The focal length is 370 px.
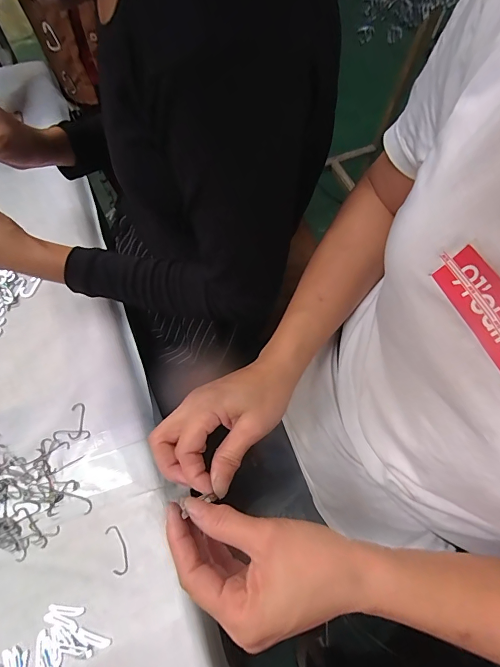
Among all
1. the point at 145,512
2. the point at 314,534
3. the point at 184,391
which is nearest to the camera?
the point at 314,534

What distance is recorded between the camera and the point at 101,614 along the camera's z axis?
0.381 metres

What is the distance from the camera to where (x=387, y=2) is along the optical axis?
29.68 inches

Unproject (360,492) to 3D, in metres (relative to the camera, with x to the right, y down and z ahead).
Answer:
(0.106, 0.152, 0.358)

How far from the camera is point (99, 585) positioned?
39.1cm

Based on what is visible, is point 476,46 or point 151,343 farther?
point 151,343

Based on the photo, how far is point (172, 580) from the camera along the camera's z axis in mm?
392

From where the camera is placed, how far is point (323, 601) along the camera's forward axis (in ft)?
0.678

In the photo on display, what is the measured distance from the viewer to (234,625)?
0.198 meters

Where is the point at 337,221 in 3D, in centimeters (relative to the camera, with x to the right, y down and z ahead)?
(8.3, -10.6, 35.6)

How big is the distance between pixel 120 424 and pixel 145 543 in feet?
0.446

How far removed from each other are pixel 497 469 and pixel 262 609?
143 mm

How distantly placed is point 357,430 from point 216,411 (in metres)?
0.136

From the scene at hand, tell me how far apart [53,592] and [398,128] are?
544mm

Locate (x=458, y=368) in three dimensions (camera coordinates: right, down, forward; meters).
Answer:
(0.111, 0.019, 0.198)

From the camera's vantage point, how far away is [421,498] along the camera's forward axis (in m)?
0.294

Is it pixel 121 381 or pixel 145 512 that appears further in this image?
pixel 121 381

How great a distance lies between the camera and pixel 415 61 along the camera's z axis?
102.8cm

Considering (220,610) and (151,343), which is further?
(151,343)

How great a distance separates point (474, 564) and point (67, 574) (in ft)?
1.262

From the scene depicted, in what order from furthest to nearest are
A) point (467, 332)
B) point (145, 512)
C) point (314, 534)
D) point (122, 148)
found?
1. point (145, 512)
2. point (122, 148)
3. point (314, 534)
4. point (467, 332)

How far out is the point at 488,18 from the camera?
0.194 meters

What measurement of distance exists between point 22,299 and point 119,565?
364 mm
